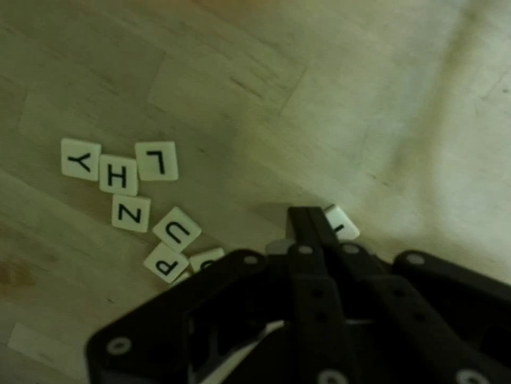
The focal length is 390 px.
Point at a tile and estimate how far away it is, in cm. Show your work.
Pixel: (176, 230)
Endpoints: (164, 217), (190, 243)
Apparent size = sqrt((190 - 164)^2 + (243 - 217)^2) = 37 px
Physical size ≈ 1.9 cm
Distance = focal length * physical size / apparent size = 390 * 1.9 / 37 = 20.0 cm
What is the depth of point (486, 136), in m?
0.17
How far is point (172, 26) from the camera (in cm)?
16.4
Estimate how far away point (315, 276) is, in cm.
10.5
